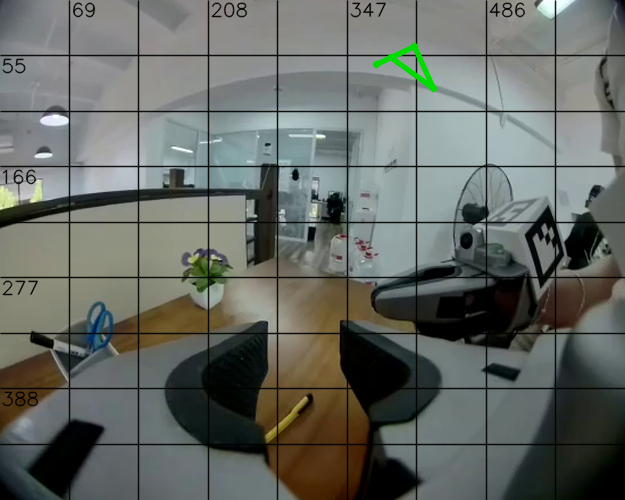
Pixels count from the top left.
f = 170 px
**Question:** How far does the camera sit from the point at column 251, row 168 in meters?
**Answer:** about 3.28 m

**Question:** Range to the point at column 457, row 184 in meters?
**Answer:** about 1.17 m

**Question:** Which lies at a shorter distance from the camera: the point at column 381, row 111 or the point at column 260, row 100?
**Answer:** the point at column 381, row 111

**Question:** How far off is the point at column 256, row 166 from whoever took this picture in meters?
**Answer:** about 3.25 m

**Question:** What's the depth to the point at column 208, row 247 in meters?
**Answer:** about 0.73 m

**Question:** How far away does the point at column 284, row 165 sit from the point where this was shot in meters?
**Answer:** about 3.26 m

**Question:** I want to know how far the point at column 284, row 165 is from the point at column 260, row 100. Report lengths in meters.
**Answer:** about 1.48 m

